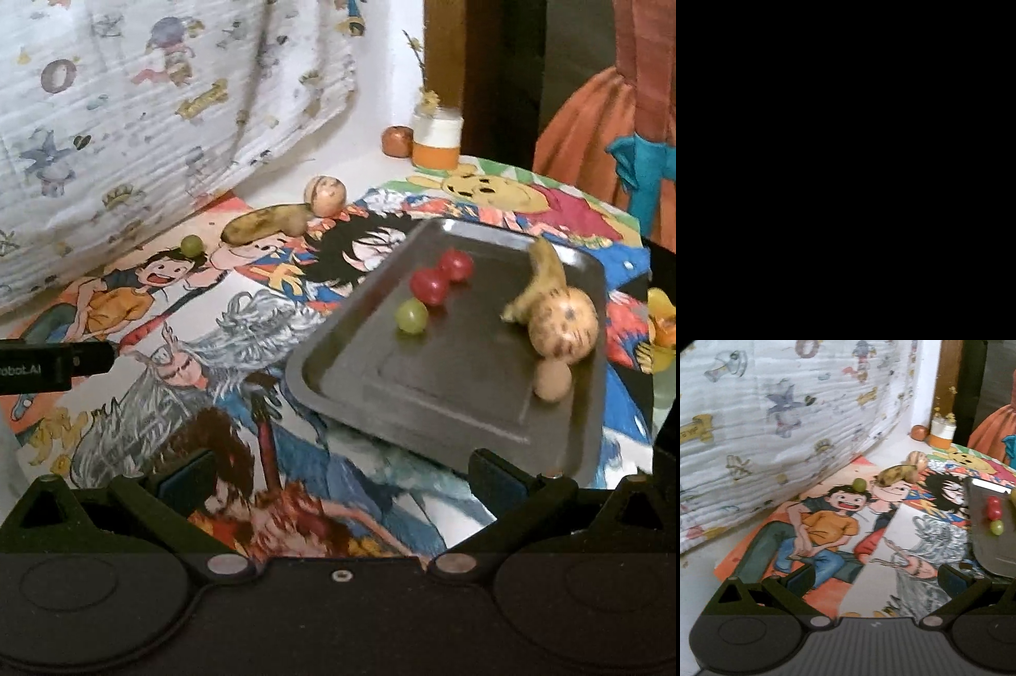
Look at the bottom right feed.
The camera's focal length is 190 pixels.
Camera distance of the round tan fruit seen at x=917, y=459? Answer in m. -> approximately 0.400 metres
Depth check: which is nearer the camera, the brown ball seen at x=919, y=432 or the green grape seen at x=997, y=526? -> the green grape
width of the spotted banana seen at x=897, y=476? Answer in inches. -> approximately 1.3 inches
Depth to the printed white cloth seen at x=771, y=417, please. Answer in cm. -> approximately 17.0 centimetres
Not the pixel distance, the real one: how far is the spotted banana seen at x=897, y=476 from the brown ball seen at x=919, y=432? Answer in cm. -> approximately 36.4 centimetres
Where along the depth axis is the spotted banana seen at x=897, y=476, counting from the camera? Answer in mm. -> approximately 367 millimetres
